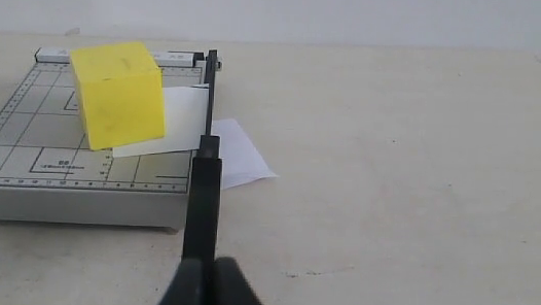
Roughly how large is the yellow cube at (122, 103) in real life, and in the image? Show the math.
Actual size ≈ 8.2 cm
Edges: (112, 45), (129, 143)
Size in pixels = √((129 − 112)² + (143 − 45)²) = 99 px
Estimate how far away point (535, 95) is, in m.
0.575
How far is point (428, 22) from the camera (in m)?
0.643
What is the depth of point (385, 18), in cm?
64.3
